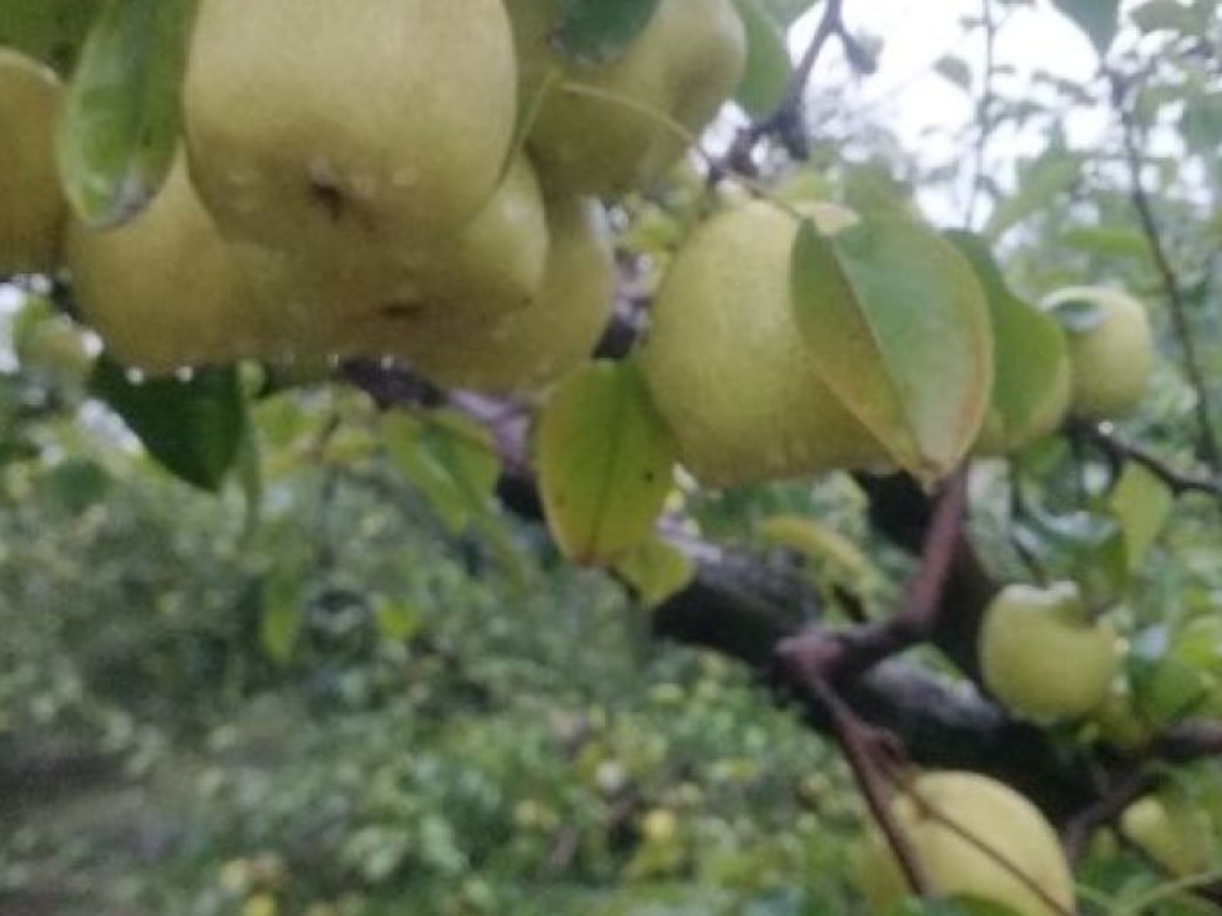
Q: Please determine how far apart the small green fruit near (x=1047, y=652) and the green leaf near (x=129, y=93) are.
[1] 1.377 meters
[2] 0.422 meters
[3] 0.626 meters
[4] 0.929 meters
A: [3]
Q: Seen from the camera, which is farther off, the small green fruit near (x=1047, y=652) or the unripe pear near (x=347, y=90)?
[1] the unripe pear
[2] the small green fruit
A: [2]
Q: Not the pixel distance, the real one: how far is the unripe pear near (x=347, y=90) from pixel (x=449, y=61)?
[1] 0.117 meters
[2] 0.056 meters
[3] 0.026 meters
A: [3]
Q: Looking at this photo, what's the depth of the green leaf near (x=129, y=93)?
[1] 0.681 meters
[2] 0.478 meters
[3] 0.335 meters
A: [1]
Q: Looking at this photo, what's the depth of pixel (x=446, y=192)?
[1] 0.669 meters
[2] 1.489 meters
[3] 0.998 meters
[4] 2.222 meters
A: [1]
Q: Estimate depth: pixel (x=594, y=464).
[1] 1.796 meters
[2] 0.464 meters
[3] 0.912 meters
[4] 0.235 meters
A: [3]
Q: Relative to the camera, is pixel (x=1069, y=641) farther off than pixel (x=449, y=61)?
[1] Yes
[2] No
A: [1]
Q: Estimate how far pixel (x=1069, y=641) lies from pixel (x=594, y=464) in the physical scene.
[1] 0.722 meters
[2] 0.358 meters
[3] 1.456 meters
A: [2]
